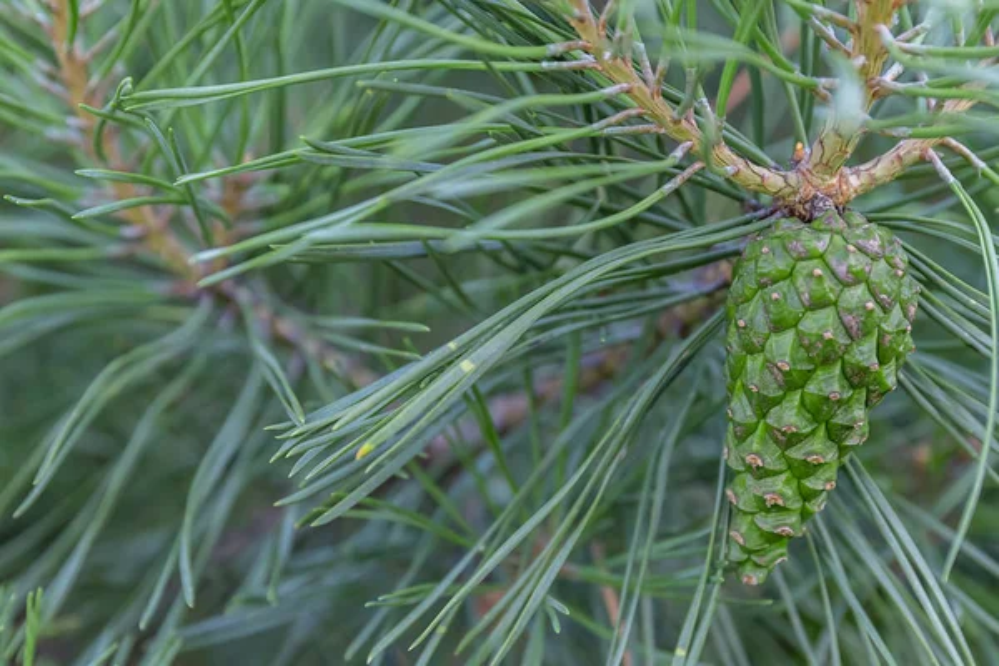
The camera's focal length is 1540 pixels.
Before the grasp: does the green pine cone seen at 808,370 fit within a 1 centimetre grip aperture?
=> No
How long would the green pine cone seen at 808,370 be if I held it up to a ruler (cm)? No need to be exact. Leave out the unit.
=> 5
